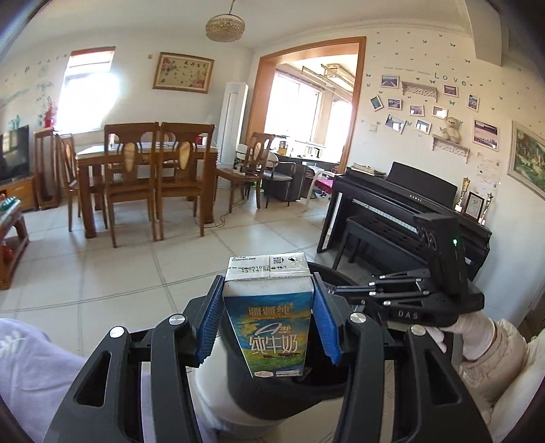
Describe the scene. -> A gripper holds a carton with a blue and yellow front above a black bin in a bright home. Behind it are a wooden dining table with chairs, a black piano along the right wall, and a wide wood-framed opening into another room. Small pictures decorate the white wall, and a robot arm reaches in from the right.
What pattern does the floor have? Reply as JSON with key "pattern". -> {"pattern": "grid of large square tiles"}
What's the 3D distance the black piano at pixel (402, 218) to the tiled floor at pixel (102, 266) in metres? Reply in plain English. -> 2.12 m or so.
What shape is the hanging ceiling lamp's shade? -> The shade is a rounded dome.
